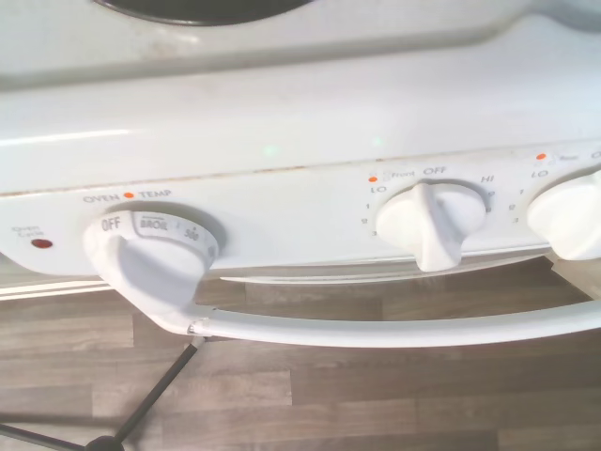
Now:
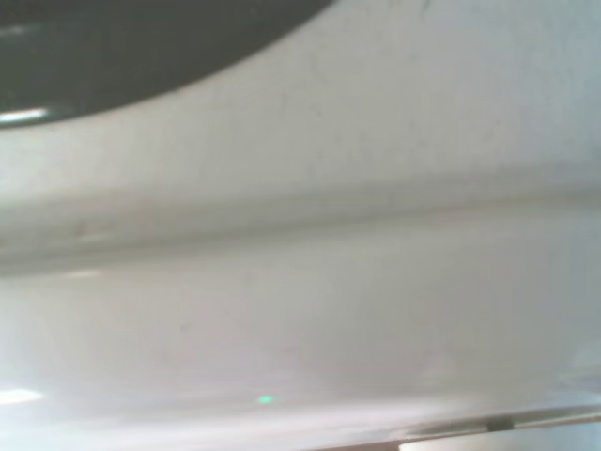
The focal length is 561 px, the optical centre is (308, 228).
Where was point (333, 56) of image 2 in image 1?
out of view
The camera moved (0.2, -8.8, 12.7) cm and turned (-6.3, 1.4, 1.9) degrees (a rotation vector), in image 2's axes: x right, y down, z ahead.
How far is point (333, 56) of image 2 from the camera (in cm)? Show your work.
Match in image 1: out of view, so can't triangulate
Depth by eye ≈ 8.4 cm
